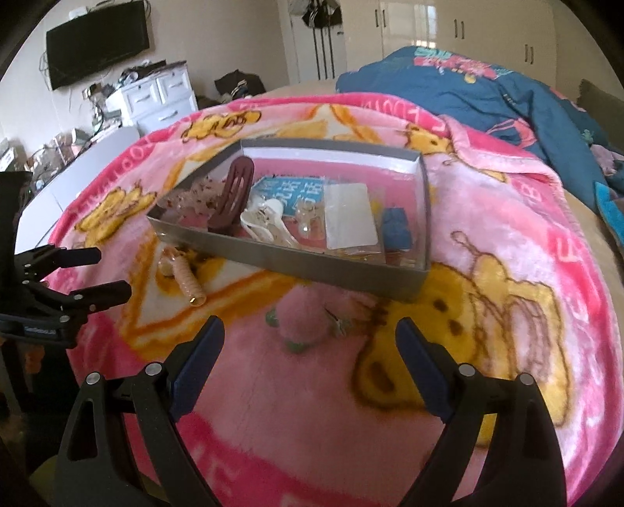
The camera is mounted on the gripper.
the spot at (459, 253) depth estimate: 8.1 inches
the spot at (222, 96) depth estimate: 67.3 inches
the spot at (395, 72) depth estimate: 17.5 inches
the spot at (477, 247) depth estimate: 8.1 inches
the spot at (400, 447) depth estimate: 4.1 inches
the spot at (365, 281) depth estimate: 7.1 inches
